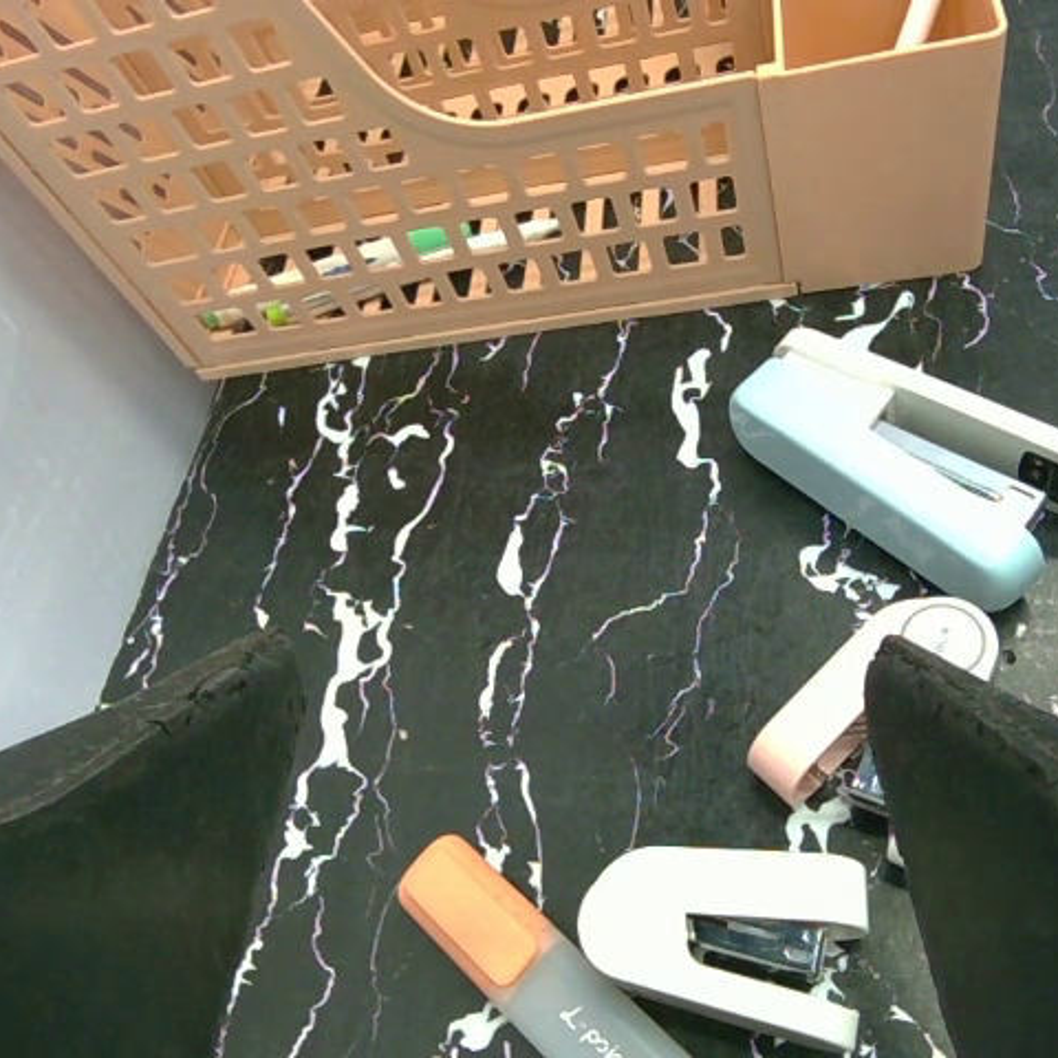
- If the arms must not cross, with one working from the image's left and the other from its right, which object goes to the left arm, the orange highlighter at 505,946 or the white stapler at 693,913?
Options: the white stapler | the orange highlighter
- the orange highlighter
- Is a leftward sweep from the image centre the one that risks meeting the blue stapler at 933,468?
Options: yes | no
- no
- If the white stapler at 693,913 were knocked directly away from the orange highlighter at 505,946, would it slide toward the left or right edge of the picture?
Options: right | left
- right
- Taking the top-left corner as the origin, which would have the maximum y pixel coordinate, the white stapler at 693,913 or the blue stapler at 933,468?
Options: the white stapler | the blue stapler
- the white stapler
- For a loop over y counting up from 0 in top-left-origin pixel coordinates, which is reached first, the blue stapler at 933,468 or the white stapler at 693,913?
Options: the blue stapler | the white stapler
- the blue stapler
